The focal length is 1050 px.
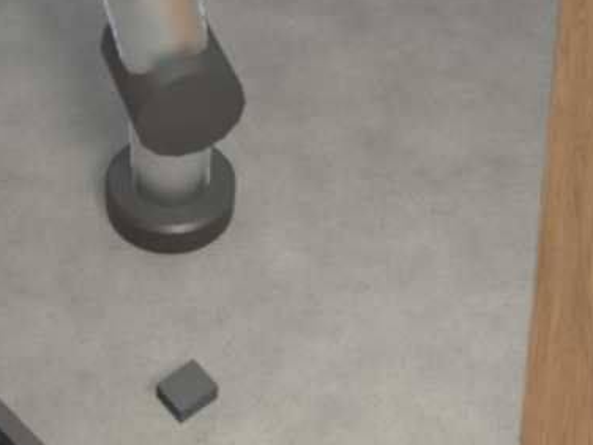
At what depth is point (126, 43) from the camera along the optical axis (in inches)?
26.53

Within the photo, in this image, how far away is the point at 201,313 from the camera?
0.785 metres

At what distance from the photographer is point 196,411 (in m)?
0.730

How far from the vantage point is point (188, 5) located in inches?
25.93

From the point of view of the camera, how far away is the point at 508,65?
38.85 inches

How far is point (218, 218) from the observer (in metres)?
0.805
